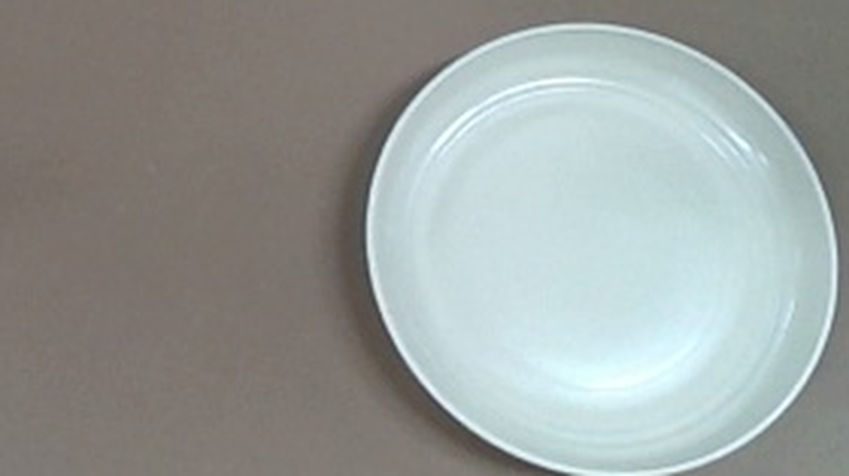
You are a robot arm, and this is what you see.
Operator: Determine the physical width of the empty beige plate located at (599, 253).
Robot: 199 mm wide.
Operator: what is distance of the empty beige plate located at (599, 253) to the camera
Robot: I'd estimate 510 mm.
